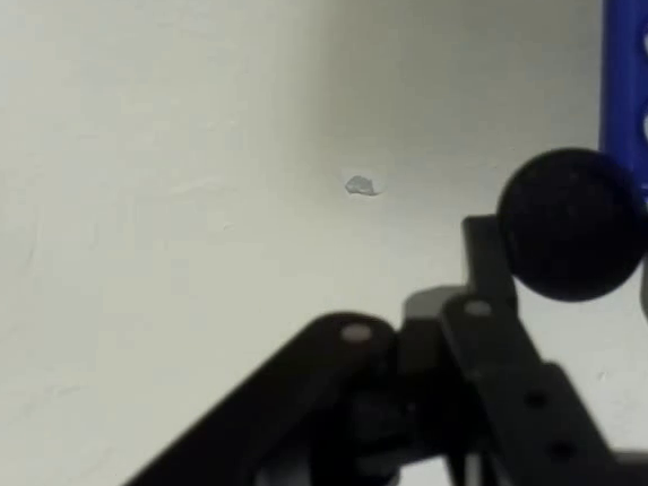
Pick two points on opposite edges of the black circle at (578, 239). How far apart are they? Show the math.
Real size ≈ 3.1 cm
Opposite edges: (533, 158), (608, 292)
Size in the image = √((608 - 533)² + (292 - 158)²) = 154 px
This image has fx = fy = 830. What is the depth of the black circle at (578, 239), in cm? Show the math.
Distance from the camera = focal length · real size / size in the image = 830 · 3.1 / 154 = 16.7 cm
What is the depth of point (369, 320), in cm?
12.4
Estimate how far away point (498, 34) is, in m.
0.382
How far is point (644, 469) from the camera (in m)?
0.095
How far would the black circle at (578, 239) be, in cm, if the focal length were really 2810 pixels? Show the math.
Distance from the camera = focal length · real size / size in the image = 2810 · 3.1 / 154 = 56.6 cm
